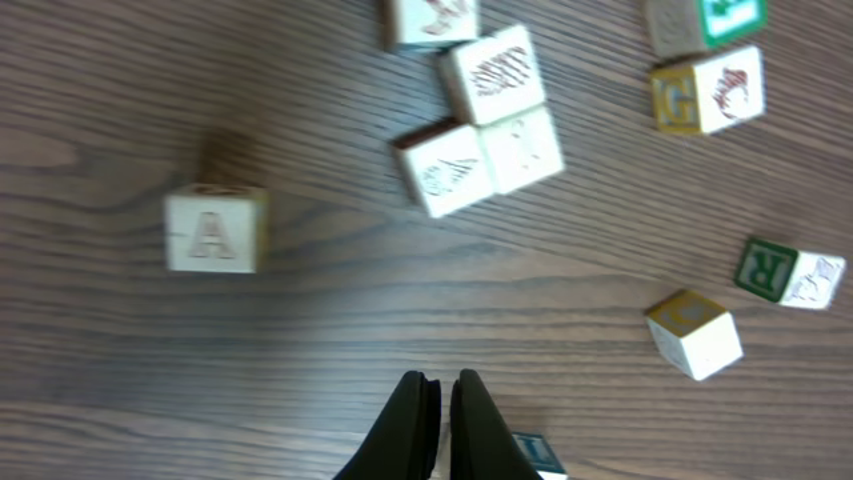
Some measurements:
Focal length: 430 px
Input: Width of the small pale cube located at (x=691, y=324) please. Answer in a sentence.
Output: From the image, the width of the small pale cube located at (x=691, y=324) is estimated at 1.7 inches.
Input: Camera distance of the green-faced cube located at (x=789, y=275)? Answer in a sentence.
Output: The z-distance from the camera to the green-faced cube located at (x=789, y=275) is 8.6 inches.
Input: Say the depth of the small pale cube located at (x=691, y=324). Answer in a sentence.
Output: The small pale cube located at (x=691, y=324) appears at a camera distance of 8.8 inches.
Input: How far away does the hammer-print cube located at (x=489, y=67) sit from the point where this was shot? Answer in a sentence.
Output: The hammer-print cube located at (x=489, y=67) is at a depth of 6.5 inches.
